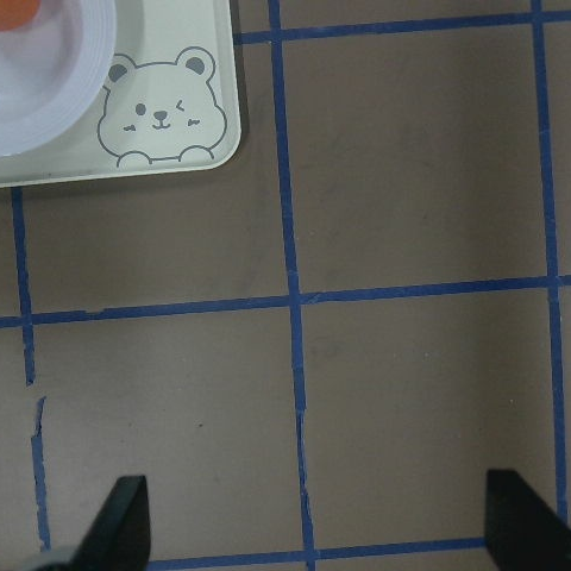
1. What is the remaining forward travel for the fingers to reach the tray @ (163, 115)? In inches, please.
14.0 inches
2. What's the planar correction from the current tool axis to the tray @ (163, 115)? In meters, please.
0.111 meters to the left, 0.171 meters up
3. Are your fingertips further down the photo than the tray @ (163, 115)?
yes
